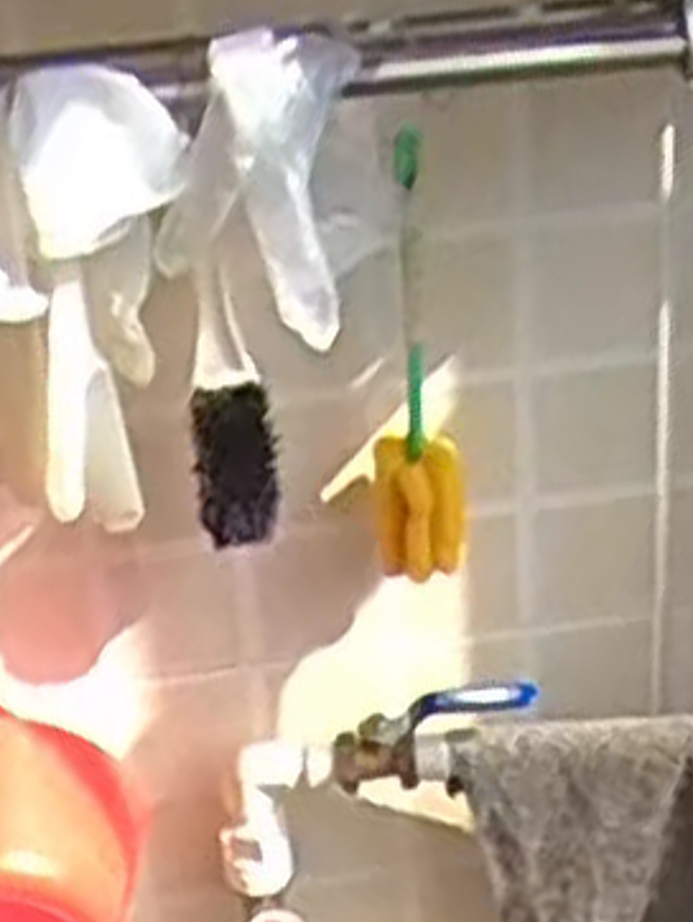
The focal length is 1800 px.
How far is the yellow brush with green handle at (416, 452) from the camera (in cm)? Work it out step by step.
Opposite edges: (416, 130), (412, 581)
True size ~ 21.5 cm
Apparent size = sqrt((416 - 412)**2 + (581 - 130)**2) = 451 px
Depth = focal length * true size / apparent size = 1800 * 21.5 / 451 = 85.8 cm
